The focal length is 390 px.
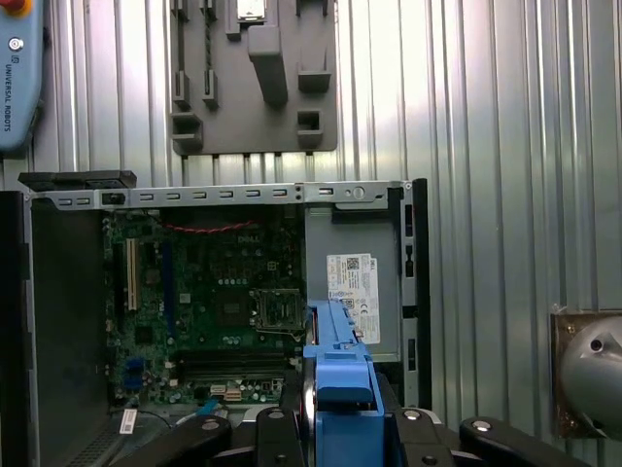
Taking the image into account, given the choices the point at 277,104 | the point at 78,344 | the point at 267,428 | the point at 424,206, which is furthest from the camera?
the point at 277,104

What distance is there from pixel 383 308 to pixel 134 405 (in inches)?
13.69

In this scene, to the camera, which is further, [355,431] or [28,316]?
[28,316]

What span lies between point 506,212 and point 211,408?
44.3 cm

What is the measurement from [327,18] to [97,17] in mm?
295

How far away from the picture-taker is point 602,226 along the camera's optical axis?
0.489m

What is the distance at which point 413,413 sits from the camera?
0.371 feet

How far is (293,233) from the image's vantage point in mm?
470

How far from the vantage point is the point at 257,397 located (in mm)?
467

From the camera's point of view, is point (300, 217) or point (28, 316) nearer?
point (28, 316)

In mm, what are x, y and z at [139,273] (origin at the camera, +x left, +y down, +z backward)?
(209, 43, -466)

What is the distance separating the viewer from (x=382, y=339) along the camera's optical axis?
32.9cm

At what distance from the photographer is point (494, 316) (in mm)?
488

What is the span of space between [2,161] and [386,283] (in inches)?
20.06

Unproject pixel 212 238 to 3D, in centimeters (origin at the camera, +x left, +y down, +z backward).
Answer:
(12.1, 0.1, -47.1)

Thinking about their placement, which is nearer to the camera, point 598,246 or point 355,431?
point 355,431

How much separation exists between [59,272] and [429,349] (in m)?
0.350

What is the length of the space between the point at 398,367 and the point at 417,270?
85mm

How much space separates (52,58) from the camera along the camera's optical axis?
0.489 m

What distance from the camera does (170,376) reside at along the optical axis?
1.525 feet

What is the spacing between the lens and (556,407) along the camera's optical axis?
0.484 m

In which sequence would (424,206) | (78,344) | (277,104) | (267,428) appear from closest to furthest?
1. (267,428)
2. (424,206)
3. (78,344)
4. (277,104)

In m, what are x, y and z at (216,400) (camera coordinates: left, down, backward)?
(0.116, 0.198, -0.468)
